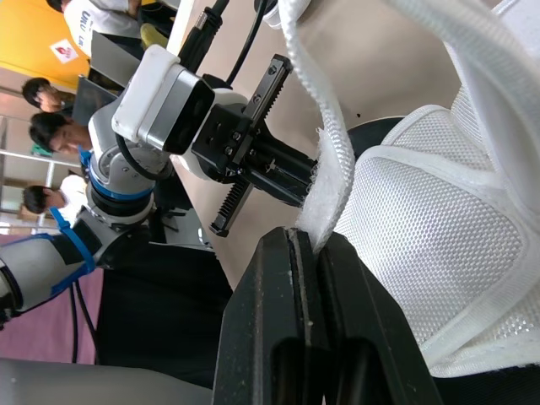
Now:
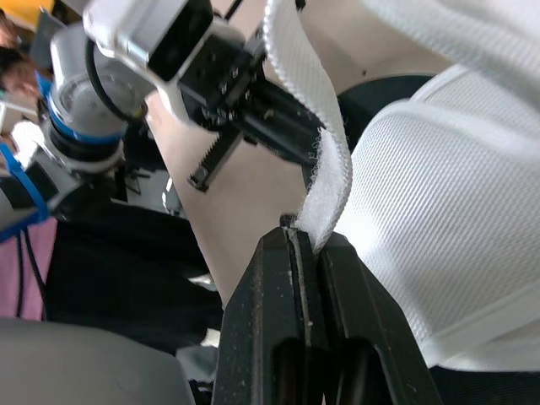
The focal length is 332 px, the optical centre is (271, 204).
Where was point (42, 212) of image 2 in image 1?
[89, 263]
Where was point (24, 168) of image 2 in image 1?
[71, 226]
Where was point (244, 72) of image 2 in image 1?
[246, 134]
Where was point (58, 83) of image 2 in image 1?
[96, 155]
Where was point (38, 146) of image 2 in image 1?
[82, 206]
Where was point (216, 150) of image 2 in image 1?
[231, 199]
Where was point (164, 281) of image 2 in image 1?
[203, 317]
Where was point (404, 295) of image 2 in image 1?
hidden
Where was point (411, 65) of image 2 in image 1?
[394, 109]
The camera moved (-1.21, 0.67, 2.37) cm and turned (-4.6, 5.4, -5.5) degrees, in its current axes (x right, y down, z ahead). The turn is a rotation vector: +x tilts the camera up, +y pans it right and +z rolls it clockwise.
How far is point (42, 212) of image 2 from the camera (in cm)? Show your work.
Same point in image 1: (89, 263)
Lens distortion: small
Without the rotation = (89, 263) rotated by (4.6, -5.4, 5.5) degrees = (44, 218)
Parallax in y = 218 − 212 = 6 px, too small to triangulate
Depth by eye ≈ 27.8 cm
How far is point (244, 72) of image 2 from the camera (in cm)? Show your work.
Same point in image 1: (246, 134)
Lens distortion: small
Without the rotation = (246, 134) rotated by (4.6, -5.4, 5.5) degrees = (222, 101)
Parallax in y = 101 − 72 = 29 px
Pixels from centre = 101 − 204 = -103 px
Depth = (focal length × move down − pixels from centre × move ahead) ÷ parallax = (332 × 0.67 − (-103) × 2.37) ÷ 29 = (222.44 − (-244.11)) ÷ 29 = 466.55 ÷ 29 = 16.1 cm
